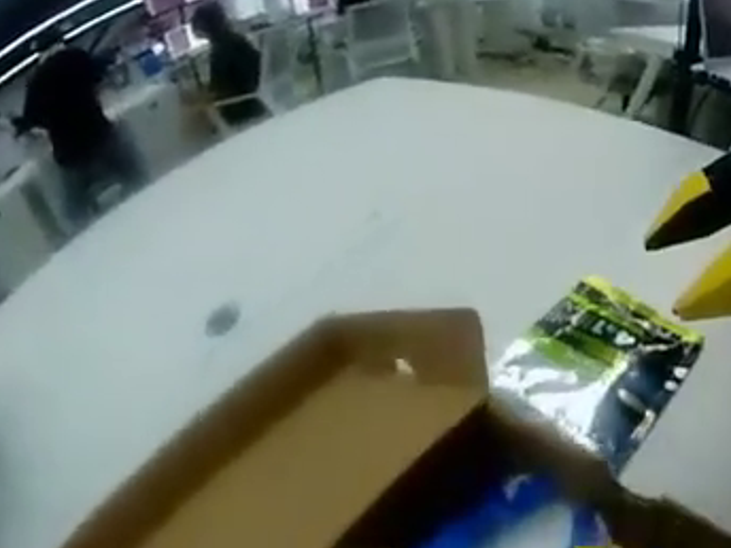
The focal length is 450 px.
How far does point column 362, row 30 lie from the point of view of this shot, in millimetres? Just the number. 2747
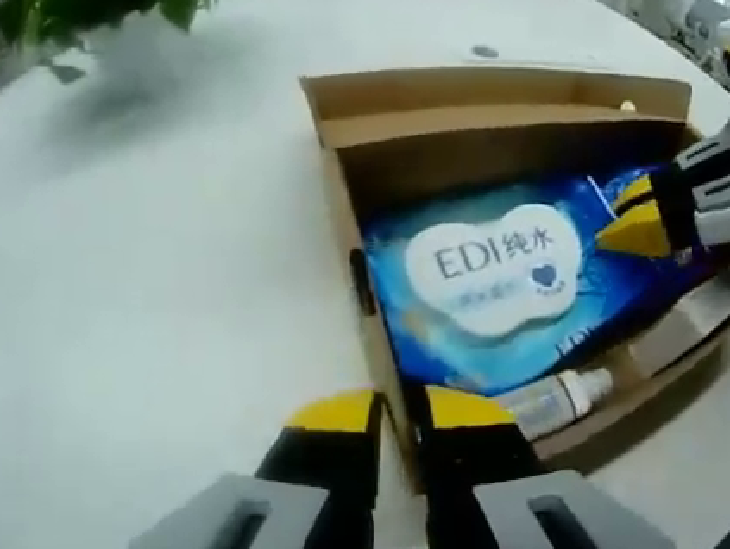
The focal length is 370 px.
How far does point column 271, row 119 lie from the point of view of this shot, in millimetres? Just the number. 335
